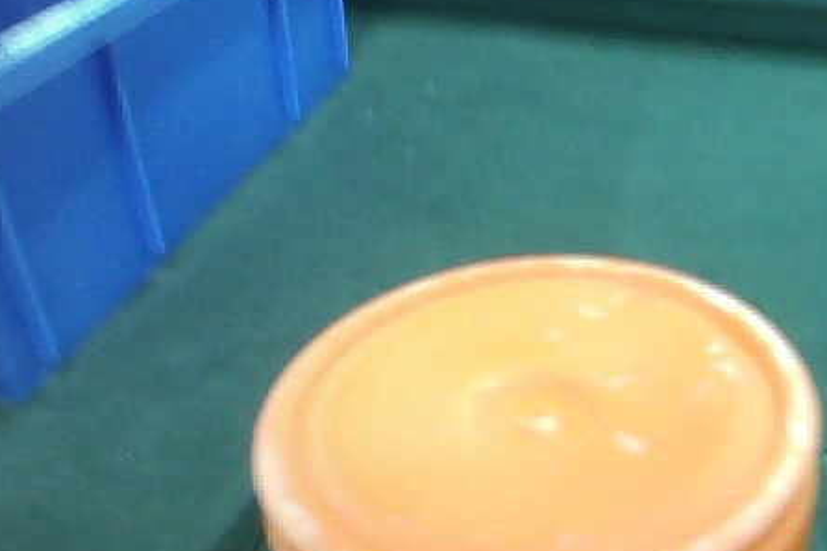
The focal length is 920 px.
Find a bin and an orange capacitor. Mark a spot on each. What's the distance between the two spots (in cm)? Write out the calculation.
Bin: at (108, 97), depth ≈ 48.5 cm
Orange capacitor: at (541, 446), depth ≈ 7.8 cm
Gap across the image ≈ 25.5 cm
Depth gap = 48.5 - 7.8 = 40.7 cm
Distance = √(gap across the image² + depth gap²) = √(25.5² + 40.7²) = 48.0 cm
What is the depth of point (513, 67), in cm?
82.7
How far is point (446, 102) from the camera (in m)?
0.764
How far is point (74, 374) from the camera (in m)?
0.483
